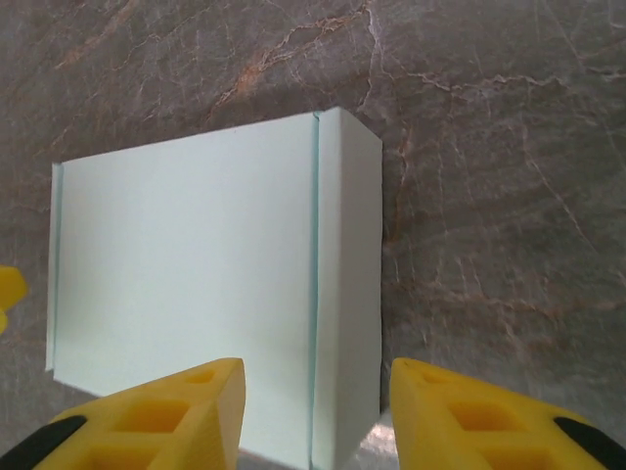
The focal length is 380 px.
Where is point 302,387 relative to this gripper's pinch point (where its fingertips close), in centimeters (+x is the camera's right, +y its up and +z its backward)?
(-0.4, -0.9, -1.5)

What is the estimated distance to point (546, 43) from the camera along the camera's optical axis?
0.115 metres

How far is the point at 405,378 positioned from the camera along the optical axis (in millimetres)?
80

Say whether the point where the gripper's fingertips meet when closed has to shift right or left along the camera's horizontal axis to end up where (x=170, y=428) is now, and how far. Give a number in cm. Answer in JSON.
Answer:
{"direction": "left", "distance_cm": 2.8}

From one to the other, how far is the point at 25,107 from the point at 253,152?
276mm

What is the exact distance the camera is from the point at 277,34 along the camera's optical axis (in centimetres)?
16.8

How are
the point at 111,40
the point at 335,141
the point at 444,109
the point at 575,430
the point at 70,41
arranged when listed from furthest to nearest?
the point at 70,41
the point at 111,40
the point at 444,109
the point at 335,141
the point at 575,430

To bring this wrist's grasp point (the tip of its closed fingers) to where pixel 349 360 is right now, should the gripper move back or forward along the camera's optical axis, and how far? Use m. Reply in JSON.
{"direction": "forward", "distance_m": 0.020}

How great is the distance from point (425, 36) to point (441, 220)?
65mm

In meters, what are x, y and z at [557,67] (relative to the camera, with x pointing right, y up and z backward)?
(0.072, 0.049, -0.113)

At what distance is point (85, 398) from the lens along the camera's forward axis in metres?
0.237

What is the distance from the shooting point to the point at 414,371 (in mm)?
82

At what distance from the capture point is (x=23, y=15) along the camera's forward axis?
11.70 inches

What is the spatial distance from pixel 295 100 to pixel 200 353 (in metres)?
0.107

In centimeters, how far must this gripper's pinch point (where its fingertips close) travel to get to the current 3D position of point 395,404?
1.9

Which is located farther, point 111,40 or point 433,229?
point 111,40

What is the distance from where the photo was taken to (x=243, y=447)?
0.118 m

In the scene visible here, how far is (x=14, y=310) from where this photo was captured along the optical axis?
29.0 centimetres

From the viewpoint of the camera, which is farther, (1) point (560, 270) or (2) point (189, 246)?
(2) point (189, 246)

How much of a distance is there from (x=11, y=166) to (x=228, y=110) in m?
0.234

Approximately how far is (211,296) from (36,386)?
0.765ft

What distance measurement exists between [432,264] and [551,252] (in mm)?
35

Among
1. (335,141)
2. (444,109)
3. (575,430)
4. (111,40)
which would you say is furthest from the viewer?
(111,40)

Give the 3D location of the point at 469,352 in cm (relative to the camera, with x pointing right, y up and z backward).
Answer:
(4.9, -3.9, -12.4)

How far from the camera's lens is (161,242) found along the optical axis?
0.142 m

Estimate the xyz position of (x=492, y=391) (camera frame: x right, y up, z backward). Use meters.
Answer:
(0.034, -0.031, -0.073)

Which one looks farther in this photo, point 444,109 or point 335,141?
point 444,109
